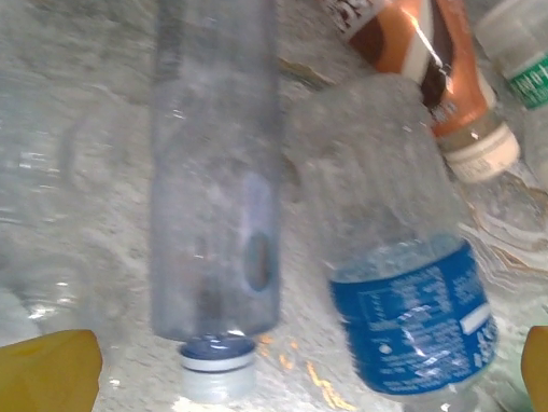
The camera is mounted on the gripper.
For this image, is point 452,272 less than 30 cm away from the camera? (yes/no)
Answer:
yes
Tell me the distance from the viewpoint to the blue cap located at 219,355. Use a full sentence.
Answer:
The distance between the lens and the blue cap located at 219,355 is 17 cm.
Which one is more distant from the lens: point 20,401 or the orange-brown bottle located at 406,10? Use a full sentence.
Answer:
Between the orange-brown bottle located at 406,10 and point 20,401, the one that lies farther from the camera is the orange-brown bottle located at 406,10.
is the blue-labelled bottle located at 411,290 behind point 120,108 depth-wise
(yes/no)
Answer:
no
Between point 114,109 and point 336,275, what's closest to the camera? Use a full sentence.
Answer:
Depth-wise, of point 114,109 and point 336,275, the nearer is point 336,275.
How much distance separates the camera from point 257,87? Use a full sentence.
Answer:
The camera sees point 257,87 at a depth of 17 cm.
